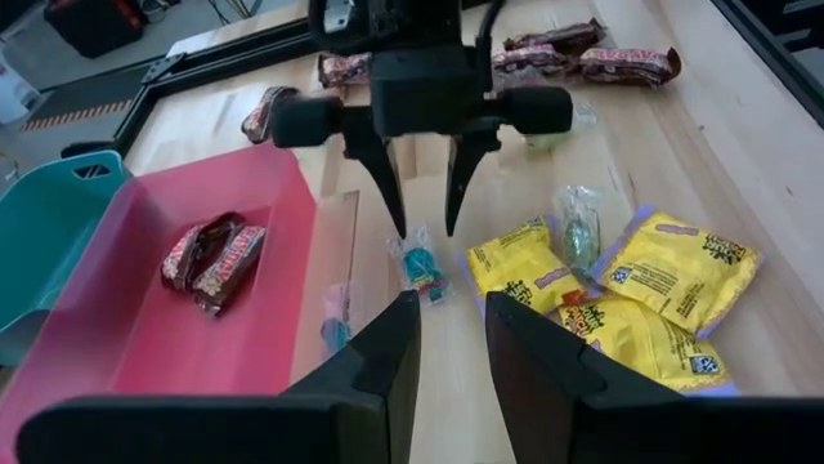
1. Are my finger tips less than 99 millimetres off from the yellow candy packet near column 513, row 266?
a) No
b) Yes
a)
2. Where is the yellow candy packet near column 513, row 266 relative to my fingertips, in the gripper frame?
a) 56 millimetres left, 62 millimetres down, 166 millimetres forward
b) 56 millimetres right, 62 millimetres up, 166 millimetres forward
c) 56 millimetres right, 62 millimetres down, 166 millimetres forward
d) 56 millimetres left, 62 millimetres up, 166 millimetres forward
c)
